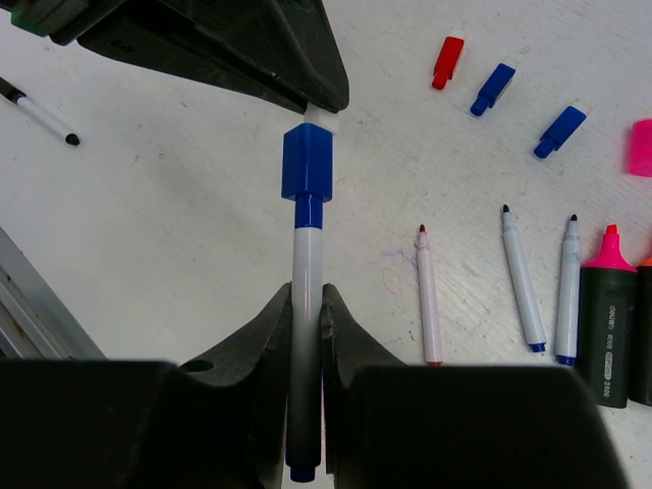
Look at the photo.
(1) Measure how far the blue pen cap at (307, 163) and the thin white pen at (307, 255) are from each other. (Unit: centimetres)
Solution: They're about 2.8 centimetres apart.
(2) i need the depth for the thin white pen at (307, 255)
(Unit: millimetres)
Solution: Somewhere near 119 millimetres.
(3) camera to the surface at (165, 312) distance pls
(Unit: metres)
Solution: That's 0.282 metres.
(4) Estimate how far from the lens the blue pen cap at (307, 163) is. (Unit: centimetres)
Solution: 12.1 centimetres.
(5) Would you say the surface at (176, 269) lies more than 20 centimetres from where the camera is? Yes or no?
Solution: yes
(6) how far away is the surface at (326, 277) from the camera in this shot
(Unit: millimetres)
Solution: 263 millimetres, roughly.
